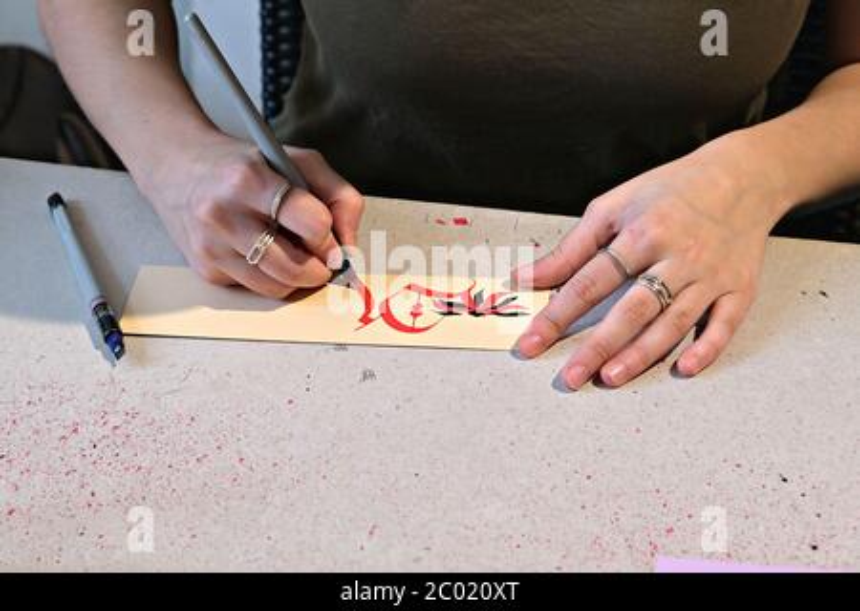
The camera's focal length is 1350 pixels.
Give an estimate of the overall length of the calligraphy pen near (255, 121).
approximately 14.0cm
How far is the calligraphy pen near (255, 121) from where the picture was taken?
approximately 60.7cm
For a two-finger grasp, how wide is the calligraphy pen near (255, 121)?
approximately 0.9cm
